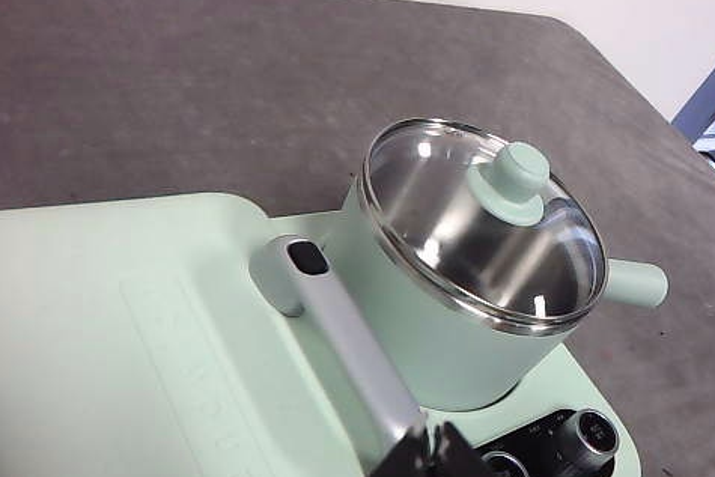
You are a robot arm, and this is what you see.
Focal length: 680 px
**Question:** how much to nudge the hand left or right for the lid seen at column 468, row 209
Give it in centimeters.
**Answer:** 1.9 cm to the right

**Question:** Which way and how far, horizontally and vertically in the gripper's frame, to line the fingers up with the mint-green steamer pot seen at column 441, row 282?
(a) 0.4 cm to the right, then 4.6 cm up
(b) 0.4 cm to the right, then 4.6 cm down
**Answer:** b

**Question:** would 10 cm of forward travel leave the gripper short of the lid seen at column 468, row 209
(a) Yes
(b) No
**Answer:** a

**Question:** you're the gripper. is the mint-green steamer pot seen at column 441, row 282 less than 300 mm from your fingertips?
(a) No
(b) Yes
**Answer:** b

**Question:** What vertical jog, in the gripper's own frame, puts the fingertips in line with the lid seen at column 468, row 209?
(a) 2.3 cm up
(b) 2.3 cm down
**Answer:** b

